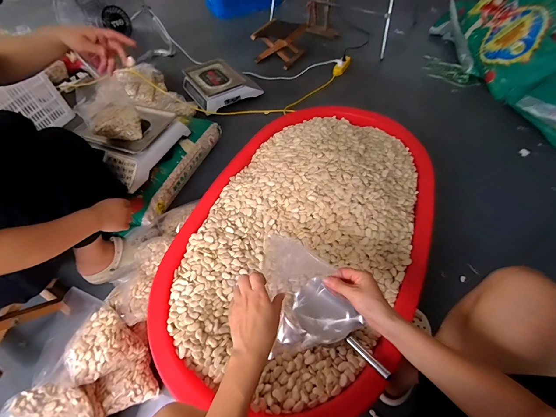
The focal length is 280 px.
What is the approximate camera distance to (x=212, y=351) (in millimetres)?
589

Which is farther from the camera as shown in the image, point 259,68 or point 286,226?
point 259,68

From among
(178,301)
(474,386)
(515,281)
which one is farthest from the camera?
(178,301)

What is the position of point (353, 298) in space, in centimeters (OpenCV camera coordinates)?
(12.3, 14.7, 46.1)

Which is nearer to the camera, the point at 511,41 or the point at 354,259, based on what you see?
the point at 354,259

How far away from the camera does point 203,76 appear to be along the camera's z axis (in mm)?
1489

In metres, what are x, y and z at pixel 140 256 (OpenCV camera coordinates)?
(-0.418, 0.147, 0.862)

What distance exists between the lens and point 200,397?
522 mm

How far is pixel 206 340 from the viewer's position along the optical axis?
60.4cm

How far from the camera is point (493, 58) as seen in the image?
1.41m

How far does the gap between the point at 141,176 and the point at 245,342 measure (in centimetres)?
76.2

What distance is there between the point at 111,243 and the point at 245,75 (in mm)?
1142

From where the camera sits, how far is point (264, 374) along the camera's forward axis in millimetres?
569

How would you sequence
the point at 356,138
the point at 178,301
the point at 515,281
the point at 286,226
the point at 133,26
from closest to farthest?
1. the point at 515,281
2. the point at 178,301
3. the point at 286,226
4. the point at 356,138
5. the point at 133,26

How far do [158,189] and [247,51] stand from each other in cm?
133.1

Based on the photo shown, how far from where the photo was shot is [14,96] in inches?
51.46

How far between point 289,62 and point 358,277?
1.60 m

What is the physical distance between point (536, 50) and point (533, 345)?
5.160 ft

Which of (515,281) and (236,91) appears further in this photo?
(236,91)

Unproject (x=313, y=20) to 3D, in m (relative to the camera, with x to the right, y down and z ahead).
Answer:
(0.249, -1.312, 1.975)

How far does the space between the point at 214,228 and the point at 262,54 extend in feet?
4.53

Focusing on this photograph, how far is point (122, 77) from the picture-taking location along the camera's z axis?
1.35 m

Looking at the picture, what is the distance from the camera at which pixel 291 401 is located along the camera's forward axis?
1.762ft
